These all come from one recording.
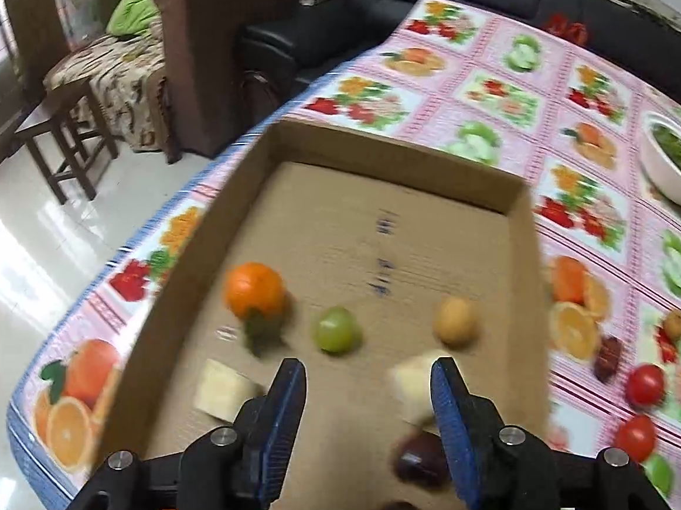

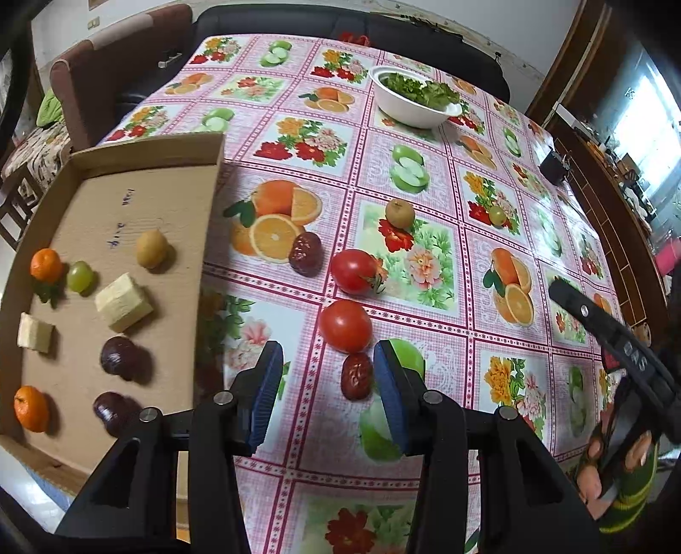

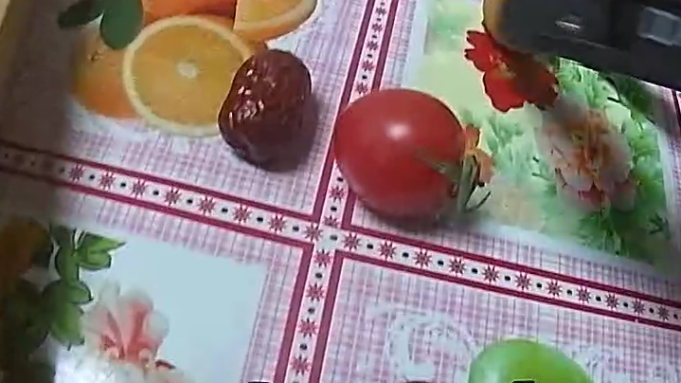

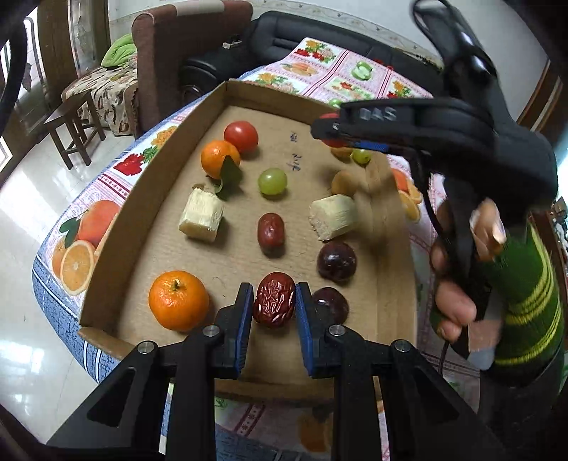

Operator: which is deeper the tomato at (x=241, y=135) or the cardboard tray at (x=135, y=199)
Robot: the tomato
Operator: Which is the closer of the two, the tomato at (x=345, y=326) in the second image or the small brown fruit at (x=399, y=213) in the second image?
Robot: the tomato
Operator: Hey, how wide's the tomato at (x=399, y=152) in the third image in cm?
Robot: 3.0 centimeters
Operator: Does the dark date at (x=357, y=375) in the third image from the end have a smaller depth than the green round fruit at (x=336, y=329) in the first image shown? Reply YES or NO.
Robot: YES
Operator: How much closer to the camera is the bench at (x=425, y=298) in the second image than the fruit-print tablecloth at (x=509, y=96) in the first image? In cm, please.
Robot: 18.2 centimeters
